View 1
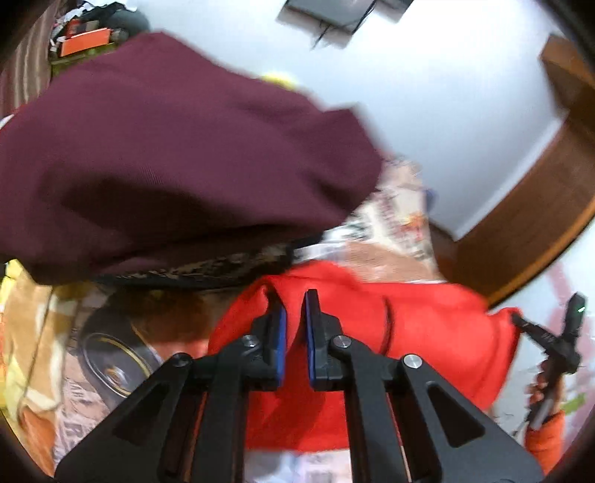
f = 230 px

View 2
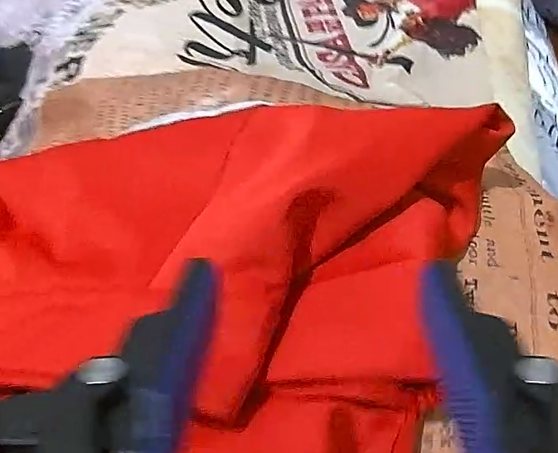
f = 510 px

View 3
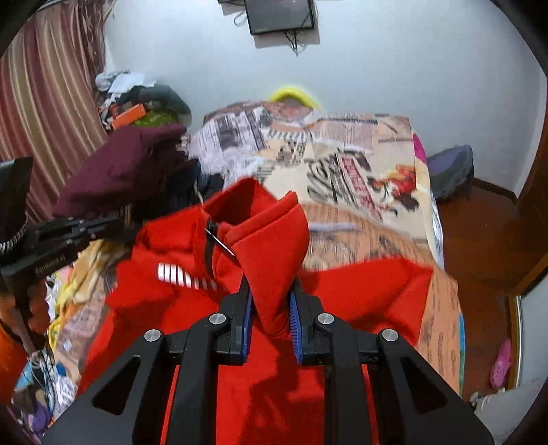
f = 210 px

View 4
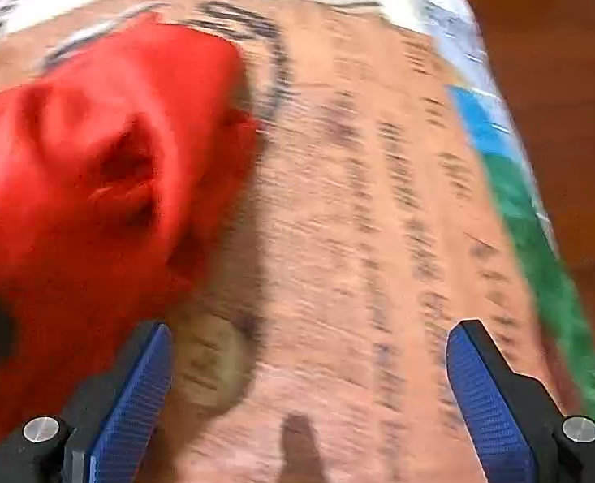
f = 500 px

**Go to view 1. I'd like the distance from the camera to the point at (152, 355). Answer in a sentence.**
The point at (152, 355) has a depth from the camera of 0.20 metres.

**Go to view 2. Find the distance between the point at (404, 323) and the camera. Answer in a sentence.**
In camera coordinates, the point at (404, 323) has a depth of 0.22 metres.

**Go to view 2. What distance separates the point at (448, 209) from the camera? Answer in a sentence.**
The point at (448, 209) has a depth from the camera of 0.27 metres.

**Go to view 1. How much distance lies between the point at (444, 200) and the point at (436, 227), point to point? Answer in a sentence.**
The point at (444, 200) and the point at (436, 227) sit about 0.35 metres from each other.

